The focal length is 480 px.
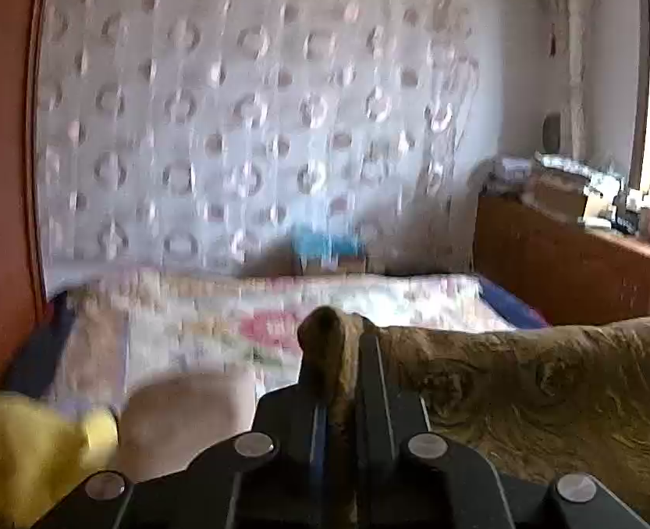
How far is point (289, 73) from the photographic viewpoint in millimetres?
2014

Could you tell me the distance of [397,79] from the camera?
2142 millimetres

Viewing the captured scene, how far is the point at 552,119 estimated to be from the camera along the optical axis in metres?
2.334

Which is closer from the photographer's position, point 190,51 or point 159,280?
point 159,280

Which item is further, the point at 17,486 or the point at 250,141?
the point at 250,141

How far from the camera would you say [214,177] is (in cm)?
207.3

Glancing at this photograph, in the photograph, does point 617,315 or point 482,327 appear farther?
point 617,315

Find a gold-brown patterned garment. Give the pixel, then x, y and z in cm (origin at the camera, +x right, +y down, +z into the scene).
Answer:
(627,413), at (9.3, 4.8, 12.3)

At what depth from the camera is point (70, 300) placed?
1.258 meters

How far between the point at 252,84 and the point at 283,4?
15.48 inches

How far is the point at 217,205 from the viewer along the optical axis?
2.113 metres

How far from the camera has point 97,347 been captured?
3.314 feet

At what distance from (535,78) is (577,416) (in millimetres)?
2667

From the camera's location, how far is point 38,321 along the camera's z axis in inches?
44.07

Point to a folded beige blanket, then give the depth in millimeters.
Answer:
[190,413], 453 millimeters

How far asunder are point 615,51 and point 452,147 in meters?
0.985

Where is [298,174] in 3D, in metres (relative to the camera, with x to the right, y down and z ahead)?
(-0.122, -0.407, 2.174)

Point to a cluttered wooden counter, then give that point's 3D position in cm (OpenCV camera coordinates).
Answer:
[604,257], at (109.7, -1.5, 167.5)

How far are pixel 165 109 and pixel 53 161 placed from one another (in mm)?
555

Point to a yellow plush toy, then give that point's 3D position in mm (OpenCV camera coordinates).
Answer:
(19, 460), at (-334, 218, 418)

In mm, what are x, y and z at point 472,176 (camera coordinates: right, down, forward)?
(767, -455, 2405)
